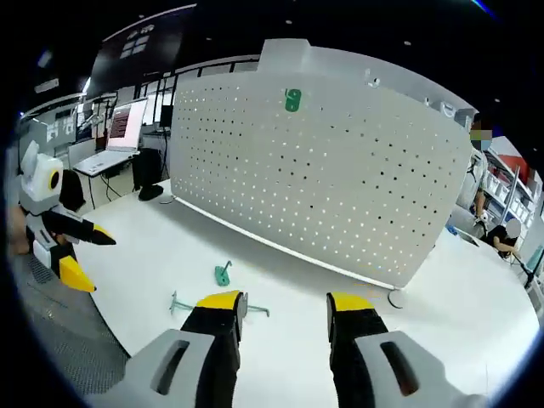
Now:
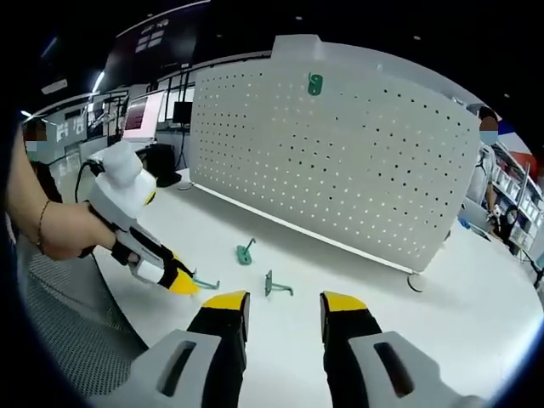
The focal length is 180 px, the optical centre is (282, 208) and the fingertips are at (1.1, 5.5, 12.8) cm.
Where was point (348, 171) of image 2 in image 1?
[325, 191]
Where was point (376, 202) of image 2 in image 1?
[356, 220]
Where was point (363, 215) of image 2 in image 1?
[342, 234]
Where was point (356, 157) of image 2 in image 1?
[334, 176]
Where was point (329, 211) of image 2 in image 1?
[307, 230]
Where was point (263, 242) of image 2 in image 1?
[241, 263]
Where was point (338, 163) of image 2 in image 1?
[316, 183]
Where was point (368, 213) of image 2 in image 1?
[347, 233]
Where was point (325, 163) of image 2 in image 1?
[302, 183]
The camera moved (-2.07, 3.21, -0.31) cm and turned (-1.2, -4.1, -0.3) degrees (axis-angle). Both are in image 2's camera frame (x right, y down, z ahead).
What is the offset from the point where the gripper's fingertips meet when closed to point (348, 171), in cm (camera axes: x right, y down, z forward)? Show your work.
In image 1: (325, 191)
Lens distortion: too large to triangulate
Estimated depth ≈ 31.6 cm
Right of the camera ≈ 12.2 cm
Down from the camera ≈ -7.0 cm
From the fingertips = (right, down, depth) - fingertips = (12.2, -7.0, 31.6) - (1.1, 5.5, 12.8) = (11.1, -12.5, 18.8) cm
Would the fingertips close on that exact spot? no
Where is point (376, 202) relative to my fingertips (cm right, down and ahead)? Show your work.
In image 1: (356, 220)
Lens distortion: too large to triangulate
Estimated depth ≈ 31.1 cm
Right of the camera ≈ 17.8 cm
Down from the camera ≈ -1.1 cm
From the fingertips = (right, down, depth) - fingertips = (17.8, -1.1, 31.1) - (1.1, 5.5, 12.8) = (16.7, -6.6, 18.3) cm
Would the fingertips close on that exact spot? no
